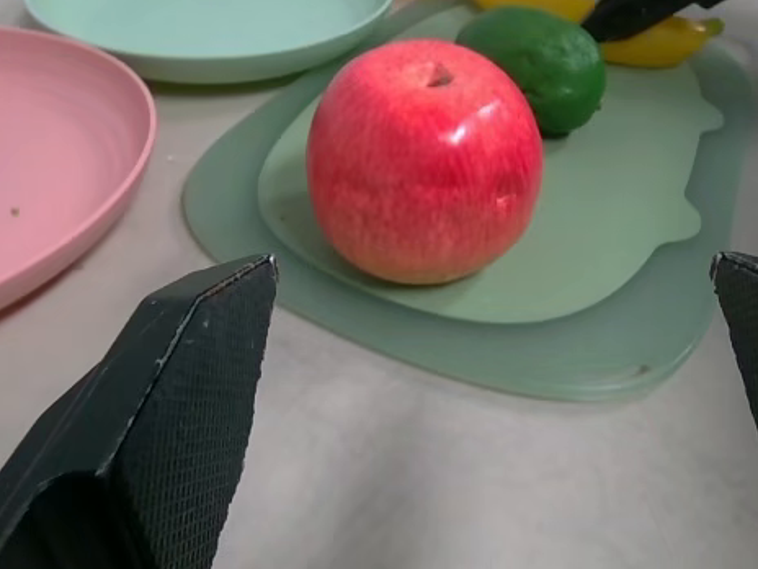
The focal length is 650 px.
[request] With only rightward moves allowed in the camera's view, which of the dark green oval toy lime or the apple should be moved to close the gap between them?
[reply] the apple
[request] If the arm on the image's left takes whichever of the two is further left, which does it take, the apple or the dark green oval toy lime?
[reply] the apple
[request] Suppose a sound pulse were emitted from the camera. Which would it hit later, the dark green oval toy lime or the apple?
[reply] the dark green oval toy lime
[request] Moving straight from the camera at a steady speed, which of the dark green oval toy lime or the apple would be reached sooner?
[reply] the apple
